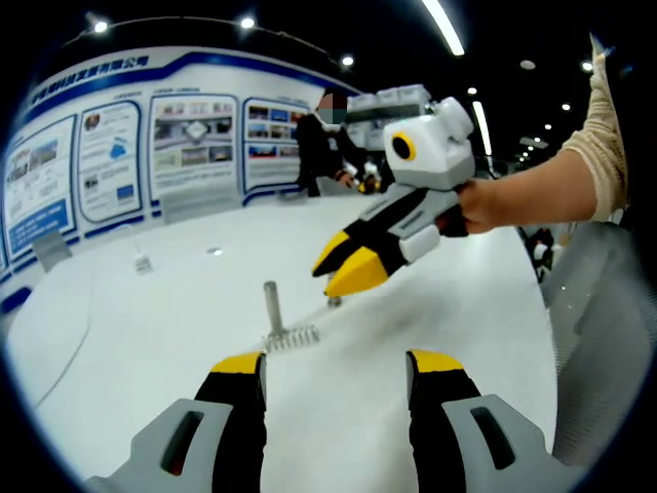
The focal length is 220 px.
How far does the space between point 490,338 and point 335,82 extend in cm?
360.7

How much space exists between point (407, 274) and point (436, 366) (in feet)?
0.818

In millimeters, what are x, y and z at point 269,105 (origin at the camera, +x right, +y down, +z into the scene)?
(-727, -1702, 2036)

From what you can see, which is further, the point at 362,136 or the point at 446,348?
the point at 362,136

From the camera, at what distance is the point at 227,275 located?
0.320 meters

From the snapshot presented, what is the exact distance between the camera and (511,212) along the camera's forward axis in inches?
6.52

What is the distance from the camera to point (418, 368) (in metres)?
0.083

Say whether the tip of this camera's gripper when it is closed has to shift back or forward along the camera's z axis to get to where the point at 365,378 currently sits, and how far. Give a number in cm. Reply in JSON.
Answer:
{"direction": "forward", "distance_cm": 3.4}

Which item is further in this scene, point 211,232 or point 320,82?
point 320,82

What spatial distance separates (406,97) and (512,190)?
246.3 centimetres

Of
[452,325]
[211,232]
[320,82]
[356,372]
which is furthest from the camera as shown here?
[320,82]

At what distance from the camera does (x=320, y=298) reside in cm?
26.4

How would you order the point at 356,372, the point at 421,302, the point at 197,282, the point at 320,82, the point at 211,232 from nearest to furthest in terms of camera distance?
the point at 356,372 < the point at 421,302 < the point at 197,282 < the point at 211,232 < the point at 320,82

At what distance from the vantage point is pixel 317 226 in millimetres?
616

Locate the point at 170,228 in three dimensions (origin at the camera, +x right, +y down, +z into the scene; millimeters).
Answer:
(-636, -93, 686)

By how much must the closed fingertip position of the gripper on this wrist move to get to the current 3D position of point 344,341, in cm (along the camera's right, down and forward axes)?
(0.8, 2.5, 7.6)

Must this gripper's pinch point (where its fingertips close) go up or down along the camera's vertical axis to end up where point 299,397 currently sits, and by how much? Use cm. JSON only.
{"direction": "down", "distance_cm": 4.7}

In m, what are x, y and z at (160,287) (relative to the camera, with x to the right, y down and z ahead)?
(-0.278, 0.057, 0.270)

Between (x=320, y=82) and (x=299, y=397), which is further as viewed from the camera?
(x=320, y=82)

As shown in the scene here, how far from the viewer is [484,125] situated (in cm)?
279.4

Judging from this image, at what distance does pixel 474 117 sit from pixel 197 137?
4.401m

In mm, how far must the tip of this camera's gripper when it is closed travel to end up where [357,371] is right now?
58

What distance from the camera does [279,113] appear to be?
2.167 m

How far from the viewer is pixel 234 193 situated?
102.6cm

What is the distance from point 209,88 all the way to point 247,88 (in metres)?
0.450

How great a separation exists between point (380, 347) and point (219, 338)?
15.8cm

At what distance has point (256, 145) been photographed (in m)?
2.094
